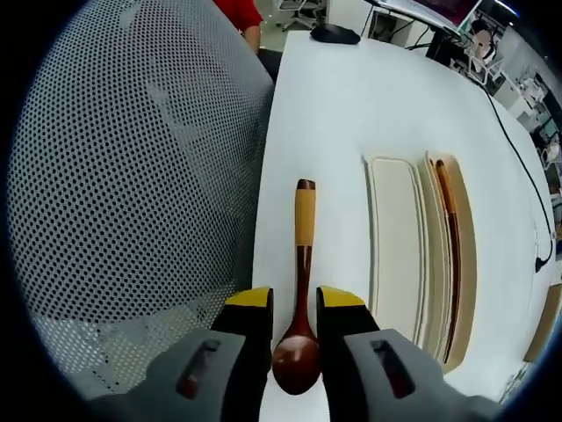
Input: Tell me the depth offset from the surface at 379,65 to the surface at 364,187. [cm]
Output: -6.9
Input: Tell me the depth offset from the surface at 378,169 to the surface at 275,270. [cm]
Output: -2.2
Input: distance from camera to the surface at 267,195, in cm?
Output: 16.0
